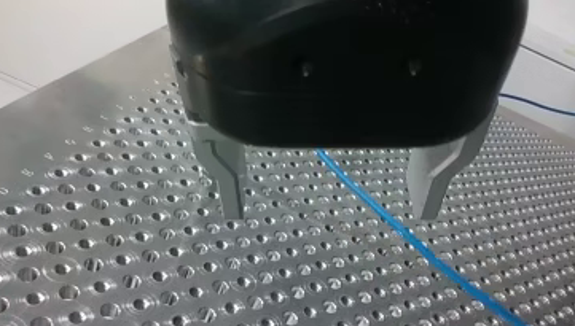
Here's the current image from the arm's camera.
What depth does the camera see the spot at pixel x=354, y=266 at? Report lengths in cm.
Answer:
About 30.8 cm from the camera.
What's the z-distance of the perforated table at x=70, y=240 from the camera? Report lengths in cm.
Answer:
24.3 cm.
Which is at a greater distance from the camera, the spot at pixel x=50, y=150 or the spot at pixel x=438, y=67?
Answer:
The more distant is the spot at pixel x=50, y=150.
Say the depth of the spot at pixel x=16, y=120. Report lengths in cm.
Answer:
It's roughly 30.4 cm from the lens.
